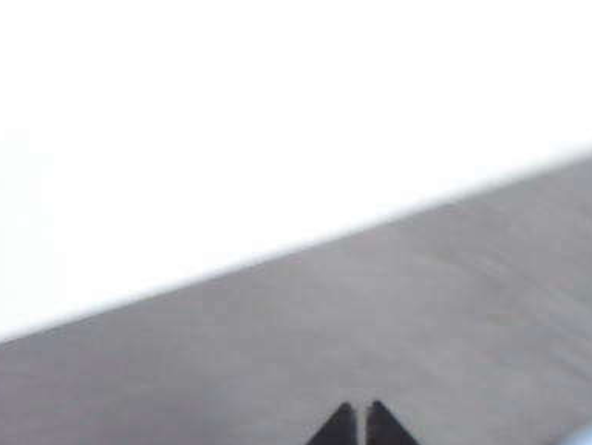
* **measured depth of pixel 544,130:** 86.5 cm
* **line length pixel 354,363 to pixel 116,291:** 25.4 cm
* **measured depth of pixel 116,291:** 72.2 cm
